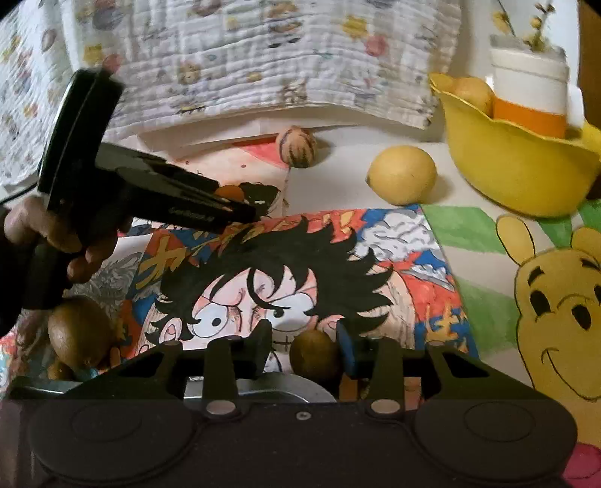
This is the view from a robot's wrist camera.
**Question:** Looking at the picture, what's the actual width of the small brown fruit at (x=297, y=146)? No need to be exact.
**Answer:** 5 centimetres

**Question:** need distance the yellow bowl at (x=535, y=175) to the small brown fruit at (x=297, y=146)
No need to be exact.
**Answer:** 25 centimetres

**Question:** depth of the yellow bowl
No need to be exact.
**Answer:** 16 centimetres

